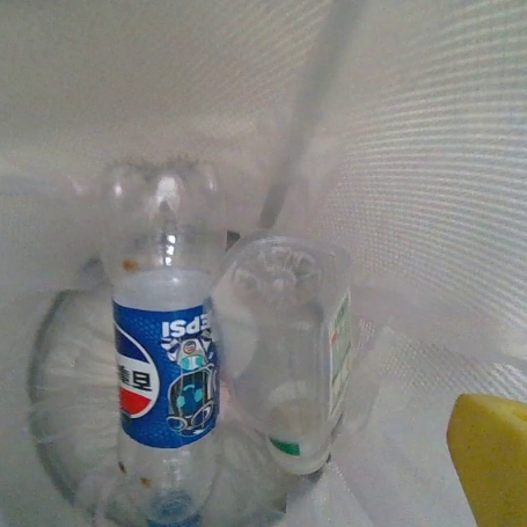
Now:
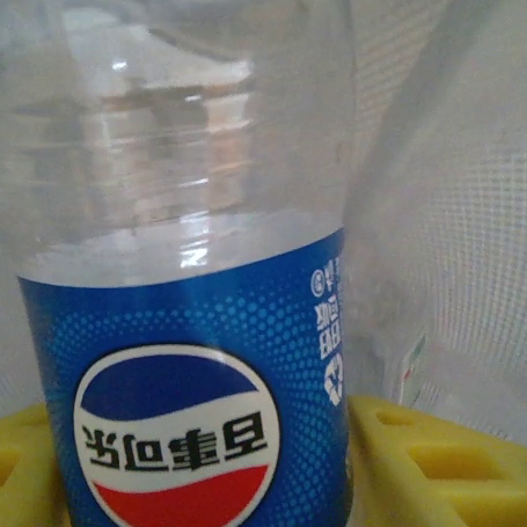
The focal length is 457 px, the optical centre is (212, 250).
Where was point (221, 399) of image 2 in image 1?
moved
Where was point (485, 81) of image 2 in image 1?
[389, 17]
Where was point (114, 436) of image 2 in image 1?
moved
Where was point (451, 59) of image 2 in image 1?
out of view
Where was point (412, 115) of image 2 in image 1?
[334, 56]
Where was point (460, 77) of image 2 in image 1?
[369, 14]
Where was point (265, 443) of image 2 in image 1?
moved
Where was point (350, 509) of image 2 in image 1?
on the gripper
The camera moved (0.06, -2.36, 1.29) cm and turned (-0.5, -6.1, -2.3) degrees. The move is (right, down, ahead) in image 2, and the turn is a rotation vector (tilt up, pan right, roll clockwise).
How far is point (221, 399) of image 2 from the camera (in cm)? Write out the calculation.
In image 1: it moved, so can't triangulate
Depth: about 5.5 cm
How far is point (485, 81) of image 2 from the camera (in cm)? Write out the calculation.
In image 1: (389, 17)
Lens distortion: small
Corrected for the turn = (389, 17) rotated by (0.5, 6.1, 2.3) degrees = (459, 9)
Parallax in y = 9 - 81 = -72 px
Pixels from centre = 9 - 250 = -241 px
Depth = (focal length * move down - pixels from centre * move ahead) / parallax = (457 * (-2.36) - (-241) * 1.29) / (-72) = (-1078.52 - (-310.89)) / (-72) = -767.63 / (-72) = 10.7 cm
